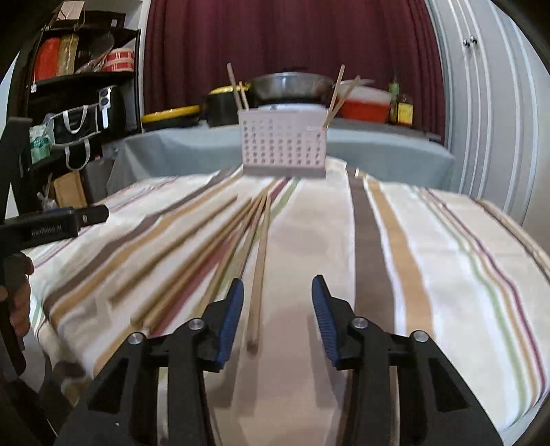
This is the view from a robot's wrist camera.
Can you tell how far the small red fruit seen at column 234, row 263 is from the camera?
This photo doesn't show any small red fruit.

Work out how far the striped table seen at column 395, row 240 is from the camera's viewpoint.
I'd estimate 20.5 centimetres.

